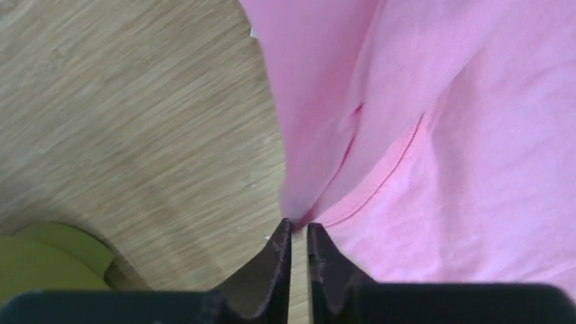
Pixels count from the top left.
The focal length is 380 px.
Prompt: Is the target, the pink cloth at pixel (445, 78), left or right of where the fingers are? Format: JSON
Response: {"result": "right"}

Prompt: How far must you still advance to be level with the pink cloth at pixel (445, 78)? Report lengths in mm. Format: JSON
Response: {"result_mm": 77}

